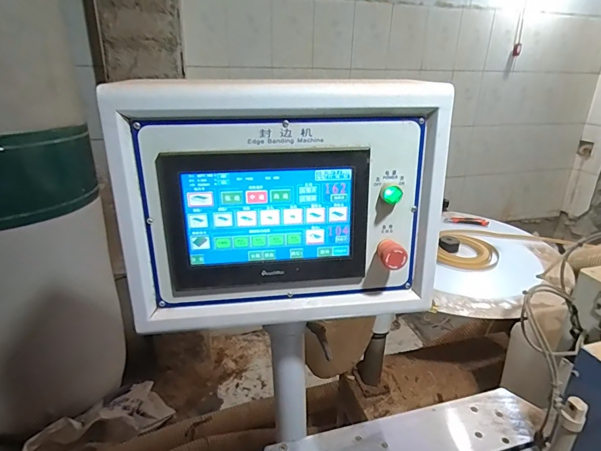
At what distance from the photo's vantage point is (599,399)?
0.48 m

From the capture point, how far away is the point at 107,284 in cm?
142.5

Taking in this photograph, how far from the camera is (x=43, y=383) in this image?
4.807 ft

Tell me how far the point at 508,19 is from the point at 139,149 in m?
2.38

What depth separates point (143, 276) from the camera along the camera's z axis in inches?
20.81

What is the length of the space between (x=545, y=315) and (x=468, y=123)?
63.43 inches

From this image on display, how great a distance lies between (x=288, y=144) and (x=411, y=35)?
1853 millimetres

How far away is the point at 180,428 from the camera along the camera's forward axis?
1.46 meters

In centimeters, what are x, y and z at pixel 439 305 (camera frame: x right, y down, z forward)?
(37.2, 21.4, 102.2)

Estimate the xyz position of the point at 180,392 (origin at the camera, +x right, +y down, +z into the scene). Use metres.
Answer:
(-0.580, 0.808, 1.885)

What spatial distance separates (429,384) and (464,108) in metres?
1.59

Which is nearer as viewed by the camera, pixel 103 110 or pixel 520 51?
pixel 103 110

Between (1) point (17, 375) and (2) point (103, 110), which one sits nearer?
(2) point (103, 110)

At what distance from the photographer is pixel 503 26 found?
84.00 inches

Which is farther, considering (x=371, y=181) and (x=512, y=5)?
(x=512, y=5)

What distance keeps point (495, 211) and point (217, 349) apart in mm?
1990

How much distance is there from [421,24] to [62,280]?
2010 millimetres

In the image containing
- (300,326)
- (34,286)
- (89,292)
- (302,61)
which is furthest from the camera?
(302,61)

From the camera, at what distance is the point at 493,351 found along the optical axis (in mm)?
1283

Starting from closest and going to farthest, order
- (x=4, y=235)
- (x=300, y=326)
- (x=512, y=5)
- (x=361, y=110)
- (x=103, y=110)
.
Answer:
(x=103, y=110)
(x=361, y=110)
(x=300, y=326)
(x=4, y=235)
(x=512, y=5)

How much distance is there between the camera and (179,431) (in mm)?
1454

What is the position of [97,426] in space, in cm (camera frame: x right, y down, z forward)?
(-72.5, 72.1, 140.1)

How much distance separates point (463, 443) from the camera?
0.61 meters
